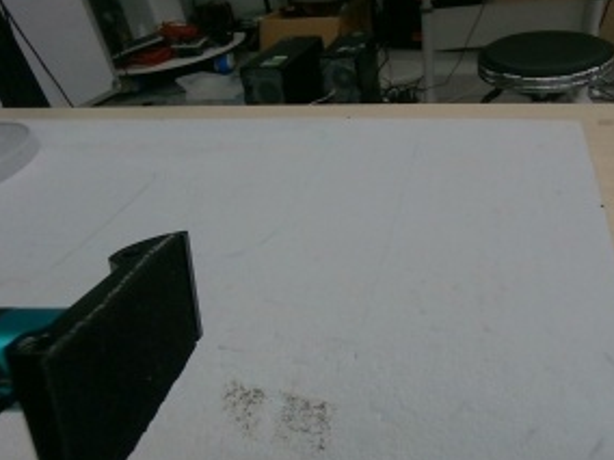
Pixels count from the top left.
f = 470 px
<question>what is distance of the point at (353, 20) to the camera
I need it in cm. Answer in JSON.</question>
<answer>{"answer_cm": 258.1}</answer>
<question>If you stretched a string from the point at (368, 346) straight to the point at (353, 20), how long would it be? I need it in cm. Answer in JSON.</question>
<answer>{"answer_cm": 267.1}</answer>
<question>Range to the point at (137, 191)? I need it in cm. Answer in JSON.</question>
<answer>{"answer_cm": 37.7}</answer>
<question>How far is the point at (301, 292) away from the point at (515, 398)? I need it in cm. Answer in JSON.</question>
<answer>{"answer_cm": 11.8}</answer>
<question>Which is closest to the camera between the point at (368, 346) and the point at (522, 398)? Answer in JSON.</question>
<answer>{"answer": "point at (522, 398)"}</answer>
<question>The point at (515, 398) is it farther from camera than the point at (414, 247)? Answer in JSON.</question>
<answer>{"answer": false}</answer>
